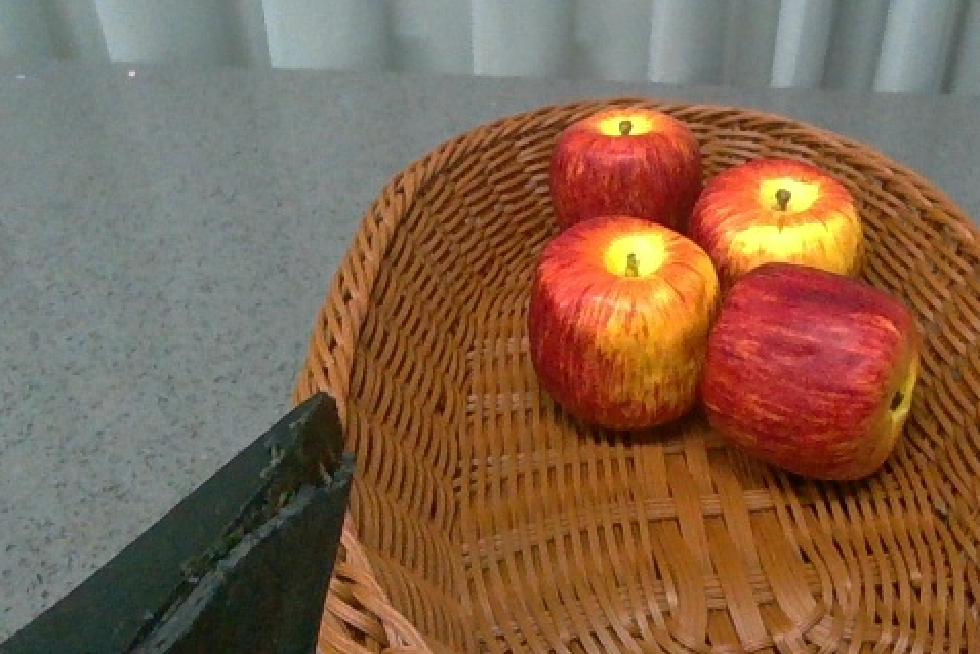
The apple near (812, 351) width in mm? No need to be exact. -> 67
